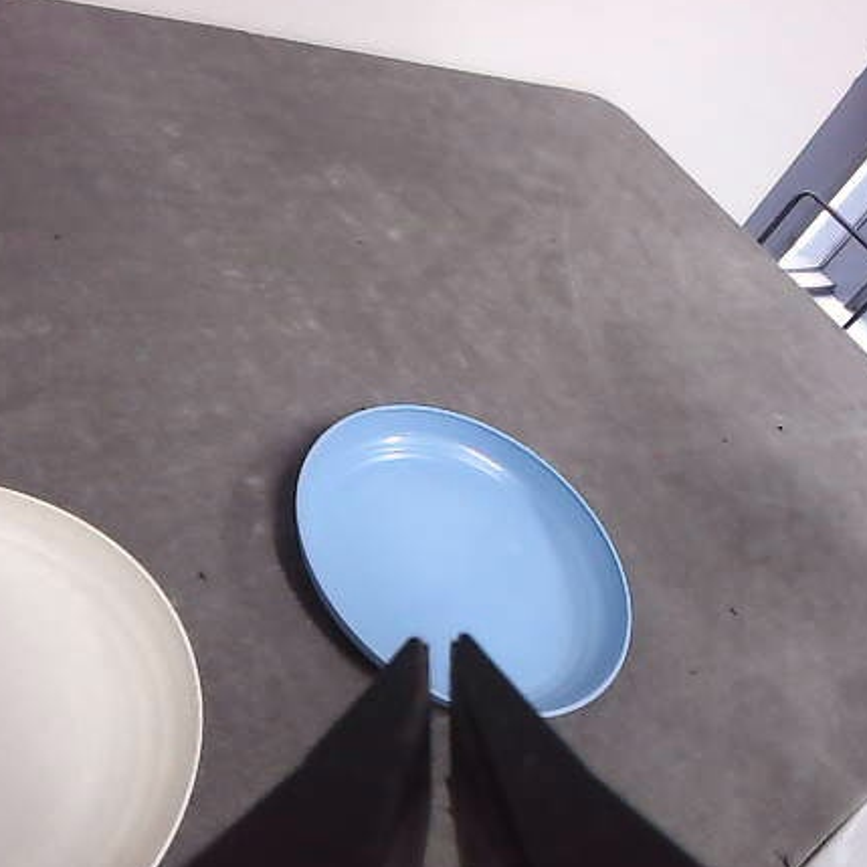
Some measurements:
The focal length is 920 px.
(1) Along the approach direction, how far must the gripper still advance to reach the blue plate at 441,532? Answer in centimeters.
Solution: 35.6cm
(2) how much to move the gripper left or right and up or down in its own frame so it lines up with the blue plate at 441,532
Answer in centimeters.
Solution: 0.1cm left; 15.4cm down
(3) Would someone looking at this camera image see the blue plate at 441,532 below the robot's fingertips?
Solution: no
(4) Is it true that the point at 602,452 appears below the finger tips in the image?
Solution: no
